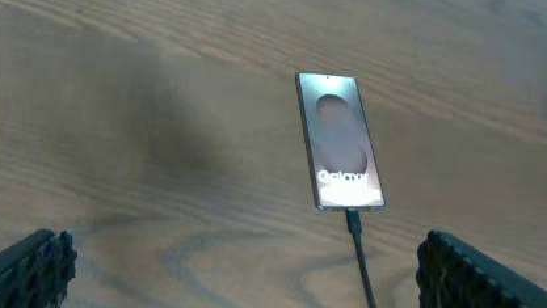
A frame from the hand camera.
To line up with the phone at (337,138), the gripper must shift right.
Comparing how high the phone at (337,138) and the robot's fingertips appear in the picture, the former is higher.
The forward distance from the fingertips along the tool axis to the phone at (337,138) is 0.34 m.
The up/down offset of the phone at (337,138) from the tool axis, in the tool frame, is 0.17 m down.
